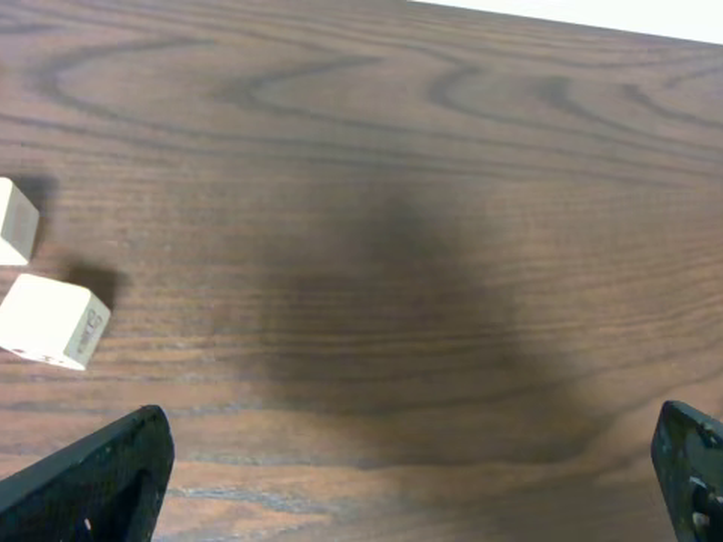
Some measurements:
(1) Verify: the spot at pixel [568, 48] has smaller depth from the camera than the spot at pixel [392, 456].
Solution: No
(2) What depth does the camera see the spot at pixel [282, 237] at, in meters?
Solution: 0.279
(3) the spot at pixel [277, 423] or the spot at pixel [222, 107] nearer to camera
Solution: spot at pixel [277, 423]
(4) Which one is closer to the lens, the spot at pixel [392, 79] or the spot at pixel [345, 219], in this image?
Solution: spot at pixel [345, 219]
